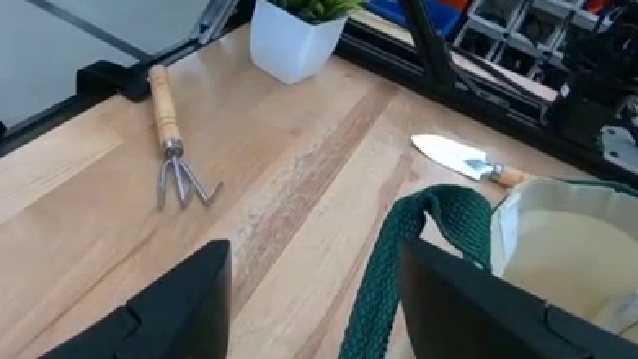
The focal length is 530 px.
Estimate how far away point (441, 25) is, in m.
2.157
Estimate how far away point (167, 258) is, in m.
0.311
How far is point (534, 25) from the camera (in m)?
2.006
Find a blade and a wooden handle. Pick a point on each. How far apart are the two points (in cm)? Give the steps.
Blade: at (452, 155), depth: about 47.8 cm
Wooden handle: at (159, 74), depth: about 42.9 cm
Difference in the image plane: about 26.2 cm
Depth difference = 47.8 - 42.9 = 4.9 cm
Distance = sqrt(difference in the image plane^2 + depth difference^2) = sqrt(26.2^2 + 4.9^2) = 26.7 cm
